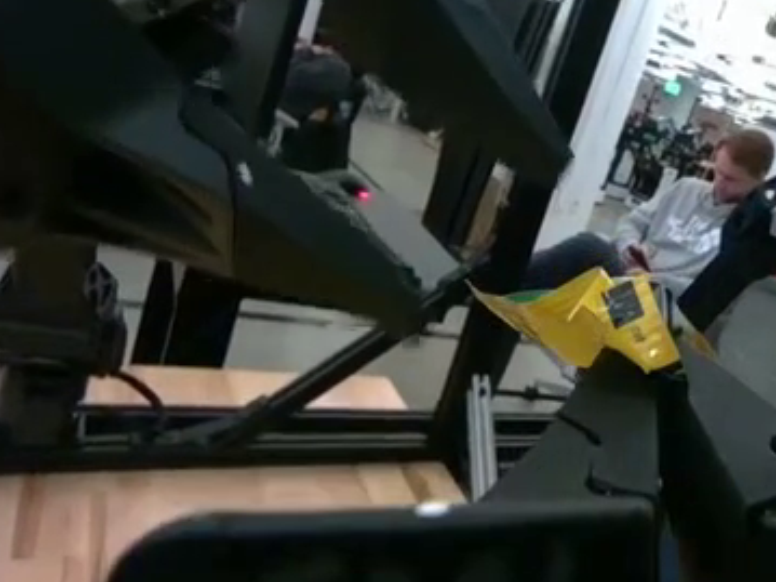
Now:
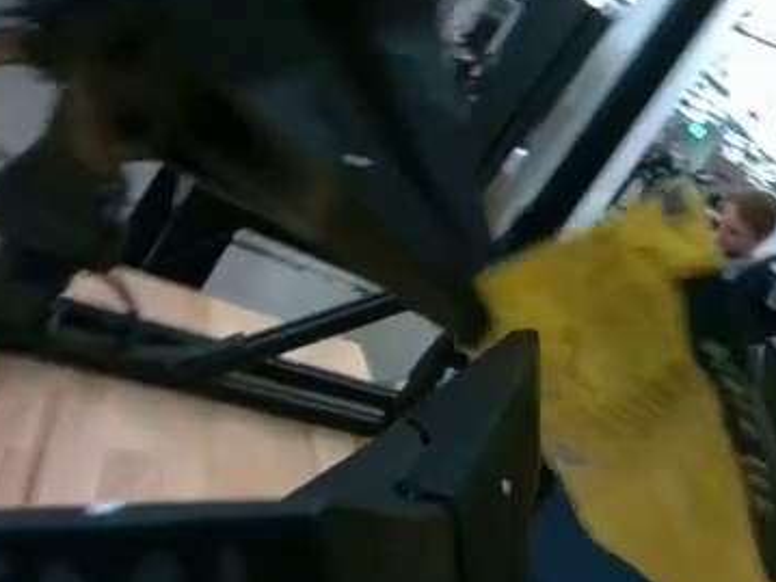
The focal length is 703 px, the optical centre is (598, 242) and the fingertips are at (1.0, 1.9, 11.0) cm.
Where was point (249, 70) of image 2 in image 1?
[99, 102]
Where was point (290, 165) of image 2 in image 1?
[182, 198]
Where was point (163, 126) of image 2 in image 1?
[42, 194]
